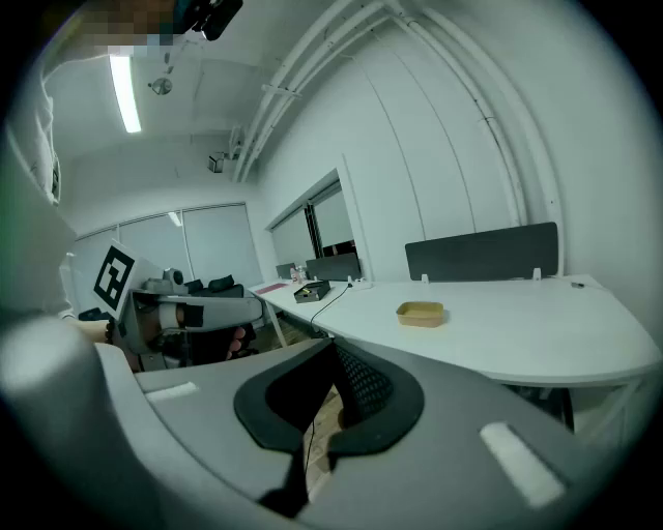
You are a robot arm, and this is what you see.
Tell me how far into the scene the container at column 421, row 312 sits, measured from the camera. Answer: About 0.57 m.
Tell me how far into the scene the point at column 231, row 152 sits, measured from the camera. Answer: About 2.09 m.
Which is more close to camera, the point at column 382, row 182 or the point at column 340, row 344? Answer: The point at column 340, row 344.
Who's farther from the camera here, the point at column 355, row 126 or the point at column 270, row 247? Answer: The point at column 270, row 247.
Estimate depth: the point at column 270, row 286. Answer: About 2.12 m.
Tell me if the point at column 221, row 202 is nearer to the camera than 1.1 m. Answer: No.
